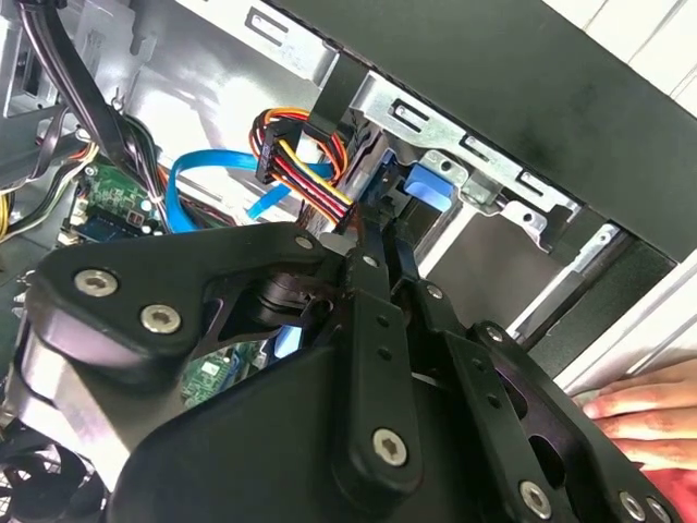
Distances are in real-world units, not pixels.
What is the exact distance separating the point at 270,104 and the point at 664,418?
1.289ft

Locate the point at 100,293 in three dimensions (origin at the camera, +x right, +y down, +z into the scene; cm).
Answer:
(-4.0, 0.6, 7.0)

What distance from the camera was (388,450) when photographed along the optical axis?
0.064m

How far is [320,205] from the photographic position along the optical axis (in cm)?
16.0

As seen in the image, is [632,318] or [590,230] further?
[632,318]

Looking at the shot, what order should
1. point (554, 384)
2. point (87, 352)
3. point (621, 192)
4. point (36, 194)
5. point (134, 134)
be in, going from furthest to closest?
point (36, 194), point (134, 134), point (621, 192), point (554, 384), point (87, 352)

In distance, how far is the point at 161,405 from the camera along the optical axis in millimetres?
70

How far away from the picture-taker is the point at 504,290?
195mm

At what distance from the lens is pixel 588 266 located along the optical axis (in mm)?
151

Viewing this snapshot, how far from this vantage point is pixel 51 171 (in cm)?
30.6

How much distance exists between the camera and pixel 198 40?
0.897 feet

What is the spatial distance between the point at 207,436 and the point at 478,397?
0.052 m

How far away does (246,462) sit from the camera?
0.060 m

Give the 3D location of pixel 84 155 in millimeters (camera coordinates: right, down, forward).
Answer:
(-168, -66, 274)

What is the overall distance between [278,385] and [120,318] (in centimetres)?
2.8

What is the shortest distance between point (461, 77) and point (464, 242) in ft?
0.587

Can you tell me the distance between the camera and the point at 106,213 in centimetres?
31.1

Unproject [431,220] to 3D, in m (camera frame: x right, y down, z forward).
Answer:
(0.032, -0.014, 0.162)

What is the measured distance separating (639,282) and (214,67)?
267 mm

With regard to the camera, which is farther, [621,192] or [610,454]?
[621,192]

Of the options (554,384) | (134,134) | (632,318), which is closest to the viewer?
(554,384)

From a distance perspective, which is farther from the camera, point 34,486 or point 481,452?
point 34,486
